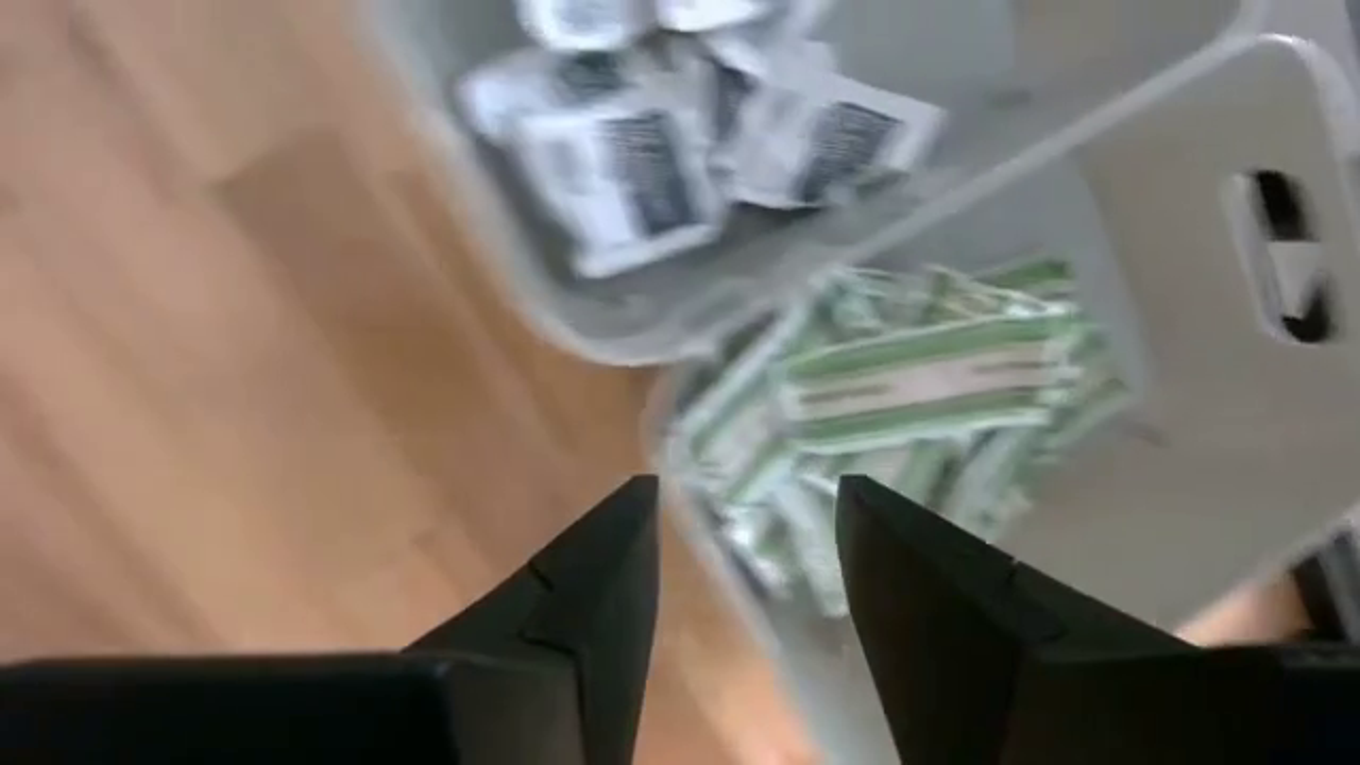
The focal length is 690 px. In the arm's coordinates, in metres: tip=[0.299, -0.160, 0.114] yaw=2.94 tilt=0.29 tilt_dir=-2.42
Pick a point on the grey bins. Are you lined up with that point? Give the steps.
Grey bins: pixel (1191, 256)
Spot straight below the gripper: (659, 396)
Error right in the picture ≈ 0.171 m
Error up in the picture ≈ 0.047 m
Picture right, in the arm's axes = (cos(yaw), sin(yaw)) = (cos(2.94), sin(2.94)) = (-0.980, 0.200)
Picture up, in the arm's axes = (-sin(yaw), cos(yaw)) = (-0.200, -0.980)
Move = error right × picture right + error up × picture up = 0.171 × (-0.980, 0.200) + 0.047 × (-0.200, -0.980) = (-0.177, -0.012) m
New position = tip + move = (0.299, -0.160) + (-0.177, -0.012) = (0.122, -0.172) m
Distance to move = √((-0.177)² + (-0.012)²) = 0.177 m
Lined up (within 0.02 m)? 0.177 ≥ 0.02, so no
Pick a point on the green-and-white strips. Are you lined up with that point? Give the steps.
Green-and-white strips: pixel (914, 404)
Spot straight below the gripper: (659, 396)
Error right in the picture ≈ 0.080 m
Error up in the picture ≈ -0.001 m
Picture right, in the arm's axes = (cos(yaw), sin(yaw)) = (cos(2.94), sin(2.94)) = (-0.980, 0.200)
Picture up, in the arm's axes = (-sin(yaw), cos(yaw)) = (-0.200, -0.980)
Move = error right × picture right + error up × picture up = 0.080 × (-0.980, 0.200) + (-0.001) × (-0.200, -0.980) = (-0.078, 0.017) m
New position = tip + move = (0.299, -0.160) + (-0.078, 0.017) = (0.221, -0.143) m
Distance to move = √((-0.078)² + 0.017²) = 0.080 m
Lined up (within 0.02 m)? 0.080 ≥ 0.02, so no
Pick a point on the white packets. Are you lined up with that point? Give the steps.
White packets: pixel (661, 128)
Spot straight below the gripper: (659, 396)
Error right in the picture ≈ -0.001 m
Error up in the picture ≈ 0.083 m
Picture right, in the arm's axes = (cos(yaw), sin(yaw)) = (cos(2.94), sin(2.94)) = (-0.980, 0.200)
Picture up, in the arm's axes = (-sin(yaw), cos(yaw)) = (-0.200, -0.980)
Move = error right × picture right + error up × picture up = -0.001 × (-0.980, 0.200) + 0.083 × (-0.200, -0.980) = (-0.016, -0.082) m
New position = tip + move = (0.299, -0.160) + (-0.016, -0.082) = (0.283, -0.242) m
Distance to move = √((-0.016)² + (-0.082)²) = 0.084 m
Lined up (within 0.02 m)? 0.084 ≥ 0.02, so no
